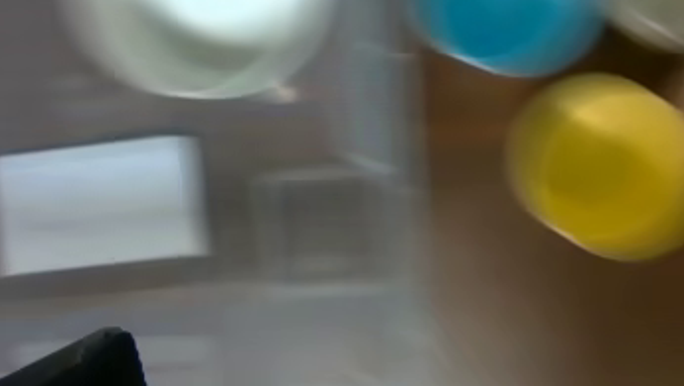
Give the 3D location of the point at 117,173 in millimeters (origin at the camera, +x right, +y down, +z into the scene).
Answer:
(-130, -12, 397)

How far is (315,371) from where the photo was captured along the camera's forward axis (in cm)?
39.4

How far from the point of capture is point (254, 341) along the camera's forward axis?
39.8 centimetres

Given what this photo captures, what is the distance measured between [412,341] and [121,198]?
19.1 centimetres

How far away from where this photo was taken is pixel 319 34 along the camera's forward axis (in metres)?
0.369

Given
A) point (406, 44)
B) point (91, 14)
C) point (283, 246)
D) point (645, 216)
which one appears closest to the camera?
point (645, 216)

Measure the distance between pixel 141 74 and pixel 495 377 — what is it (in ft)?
0.857

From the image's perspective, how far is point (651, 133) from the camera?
0.274 m

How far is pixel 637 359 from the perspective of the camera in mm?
362

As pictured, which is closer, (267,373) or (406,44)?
(406,44)

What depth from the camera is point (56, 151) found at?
40.1cm

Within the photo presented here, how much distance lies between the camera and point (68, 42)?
1.289 feet

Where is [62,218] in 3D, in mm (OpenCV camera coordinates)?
(-164, 14, 406)

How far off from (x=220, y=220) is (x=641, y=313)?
0.253 metres

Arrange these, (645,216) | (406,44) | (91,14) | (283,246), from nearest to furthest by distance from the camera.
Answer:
(645,216)
(91,14)
(406,44)
(283,246)

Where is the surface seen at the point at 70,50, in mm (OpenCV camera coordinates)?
(-157, -84, 393)

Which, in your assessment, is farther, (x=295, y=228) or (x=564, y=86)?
(x=295, y=228)

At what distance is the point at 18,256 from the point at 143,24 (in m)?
0.167

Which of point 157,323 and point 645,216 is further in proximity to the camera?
point 157,323

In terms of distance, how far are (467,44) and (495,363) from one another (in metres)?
0.194

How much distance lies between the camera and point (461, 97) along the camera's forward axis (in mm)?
362

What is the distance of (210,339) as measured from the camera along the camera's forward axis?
403mm
